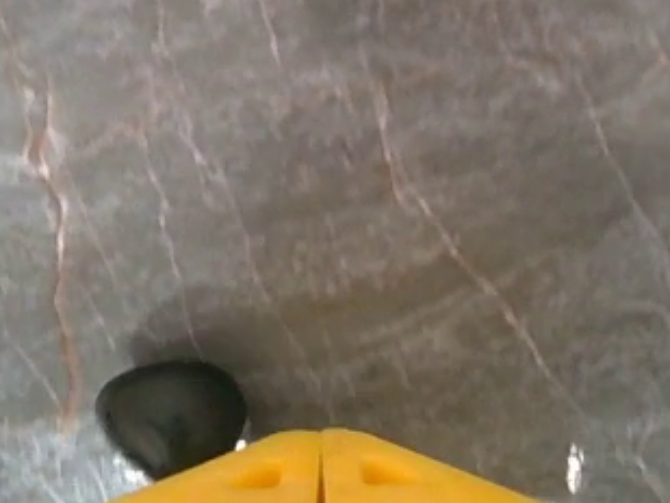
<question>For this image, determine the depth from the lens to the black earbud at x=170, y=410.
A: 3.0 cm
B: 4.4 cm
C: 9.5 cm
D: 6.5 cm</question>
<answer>C</answer>
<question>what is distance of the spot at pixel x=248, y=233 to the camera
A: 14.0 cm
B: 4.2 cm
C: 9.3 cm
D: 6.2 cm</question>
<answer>C</answer>
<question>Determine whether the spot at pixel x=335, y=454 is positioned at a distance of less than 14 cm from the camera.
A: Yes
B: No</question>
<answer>A</answer>
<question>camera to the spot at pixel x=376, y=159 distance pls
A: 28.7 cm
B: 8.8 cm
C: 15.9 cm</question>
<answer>B</answer>
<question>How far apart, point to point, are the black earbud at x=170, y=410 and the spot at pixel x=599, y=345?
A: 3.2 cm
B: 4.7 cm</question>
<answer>B</answer>
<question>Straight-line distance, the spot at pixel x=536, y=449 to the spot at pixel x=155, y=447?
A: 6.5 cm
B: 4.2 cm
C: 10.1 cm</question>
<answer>B</answer>
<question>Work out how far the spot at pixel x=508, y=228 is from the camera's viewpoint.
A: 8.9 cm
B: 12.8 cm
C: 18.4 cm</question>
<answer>A</answer>
